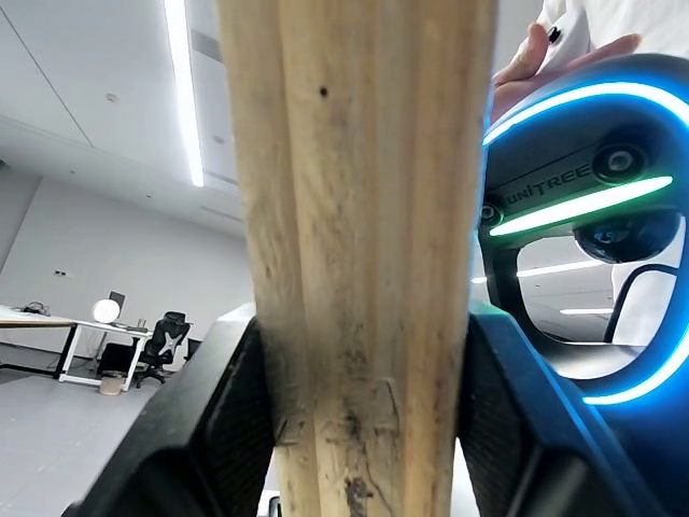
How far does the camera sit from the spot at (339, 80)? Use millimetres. 61 millimetres
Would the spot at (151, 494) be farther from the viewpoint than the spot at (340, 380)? no
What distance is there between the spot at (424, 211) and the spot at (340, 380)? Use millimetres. 41 millimetres
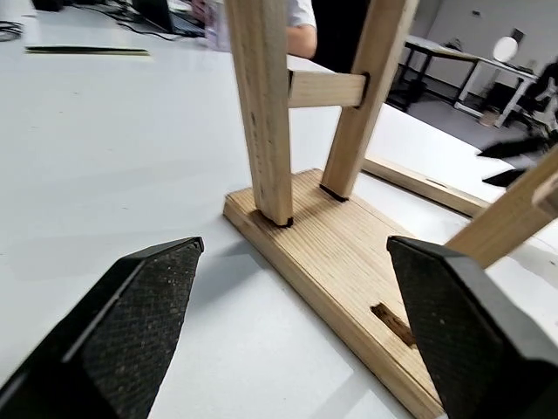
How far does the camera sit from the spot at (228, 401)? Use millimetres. 147 millimetres
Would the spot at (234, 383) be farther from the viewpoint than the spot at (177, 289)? yes
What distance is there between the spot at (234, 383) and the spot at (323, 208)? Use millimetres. 181 millimetres
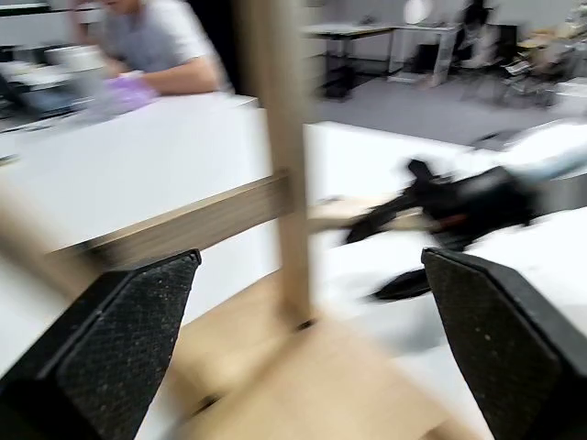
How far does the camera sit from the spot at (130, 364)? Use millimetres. 63 millimetres
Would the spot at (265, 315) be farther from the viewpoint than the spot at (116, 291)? yes
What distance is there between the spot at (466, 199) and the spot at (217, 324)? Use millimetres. 229 millimetres
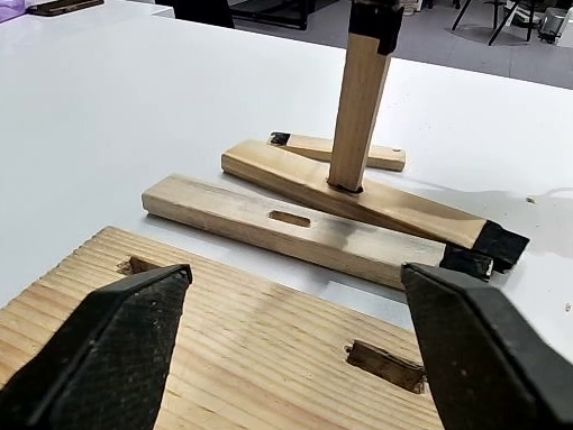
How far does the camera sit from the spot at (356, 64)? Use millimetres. 220 millimetres
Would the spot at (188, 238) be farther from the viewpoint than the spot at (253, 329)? yes
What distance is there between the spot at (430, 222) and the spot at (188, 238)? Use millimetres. 175 millimetres
